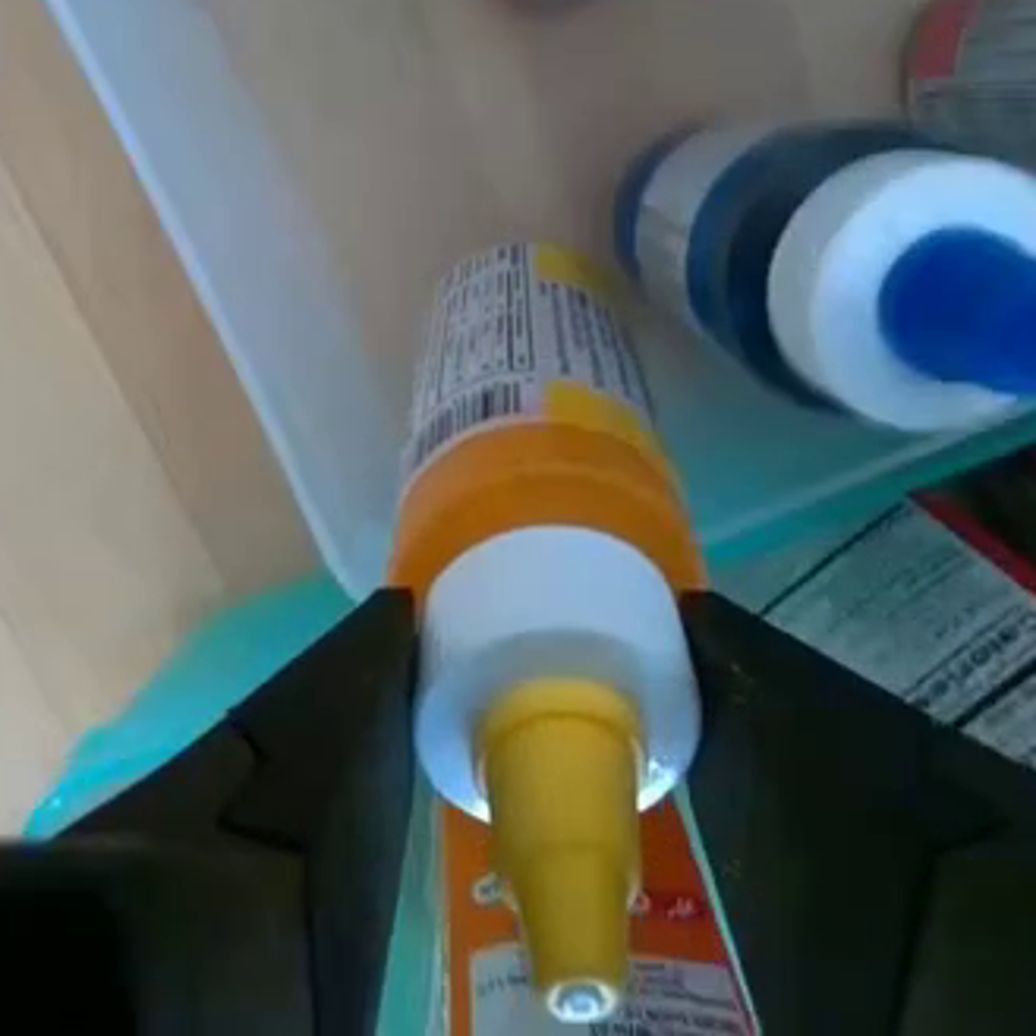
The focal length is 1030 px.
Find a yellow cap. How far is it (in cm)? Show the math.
Position in the image: (558, 735)
Edges: (492, 850), (637, 850)
Size in the image = 637 - 492 = 145 px
True size ≈ 1.1 cm
Depth = focal length × true size / size in the image = 1030 × 1.1 / 145 = 7.8 cm
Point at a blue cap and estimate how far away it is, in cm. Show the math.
Position in the image: (999, 322)
Edges: (990, 389), (1034, 255)
Size in the image = √((1034 - 990)² + (389 - 255)²) = 141 px
True size ≈ 1.2 cm
Depth = focal length × true size / size in the image = 1030 × 1.2 / 141 = 8.8 cm
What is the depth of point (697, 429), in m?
0.197
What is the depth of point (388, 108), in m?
0.185
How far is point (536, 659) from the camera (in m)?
0.086
